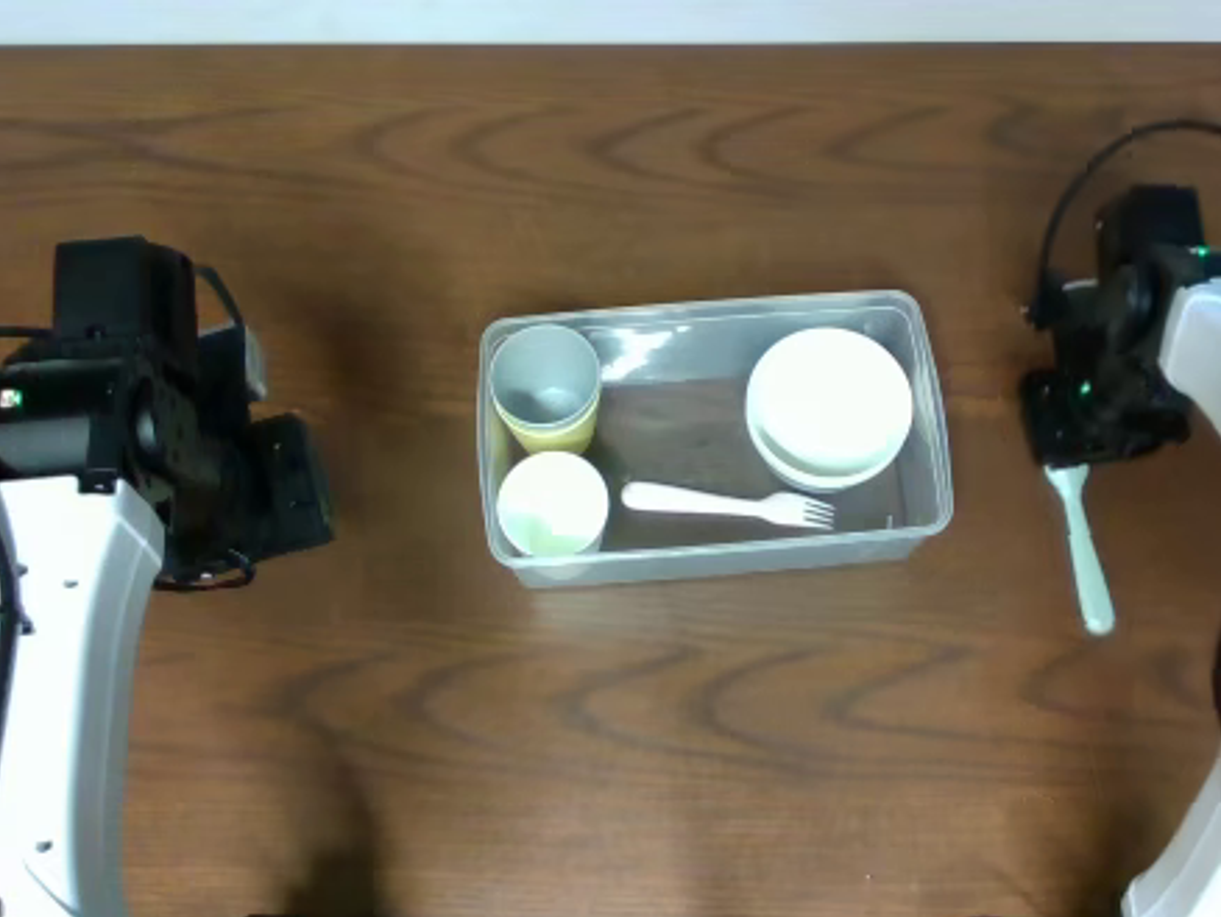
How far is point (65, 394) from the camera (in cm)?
48.1
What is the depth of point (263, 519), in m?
0.65
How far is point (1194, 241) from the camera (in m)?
0.74
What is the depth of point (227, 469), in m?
0.61
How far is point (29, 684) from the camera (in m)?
0.43
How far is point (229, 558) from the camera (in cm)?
65.5
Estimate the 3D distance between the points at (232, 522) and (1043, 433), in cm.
51.8
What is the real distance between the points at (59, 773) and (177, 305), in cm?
24.3
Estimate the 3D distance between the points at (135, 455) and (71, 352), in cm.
9.2
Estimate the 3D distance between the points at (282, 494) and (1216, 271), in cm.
49.7
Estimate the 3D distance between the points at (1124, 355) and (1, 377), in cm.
57.3
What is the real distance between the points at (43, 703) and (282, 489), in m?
0.24
